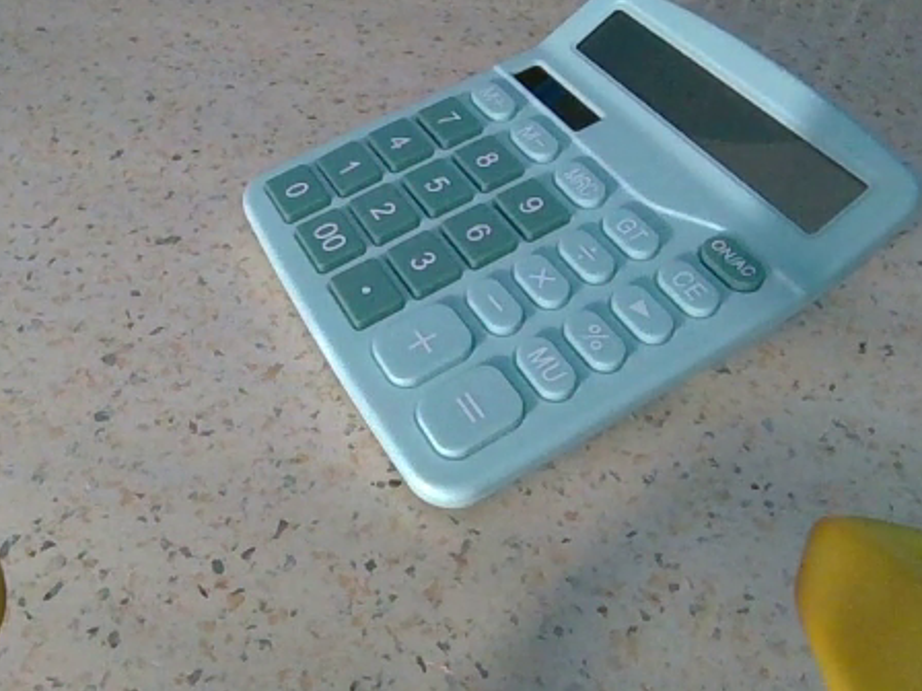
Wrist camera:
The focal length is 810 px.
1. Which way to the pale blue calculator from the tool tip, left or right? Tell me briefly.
Right, as far as I can tell.
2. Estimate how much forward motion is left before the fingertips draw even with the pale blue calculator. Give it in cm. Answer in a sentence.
The pale blue calculator is 12.3 cm ahead.
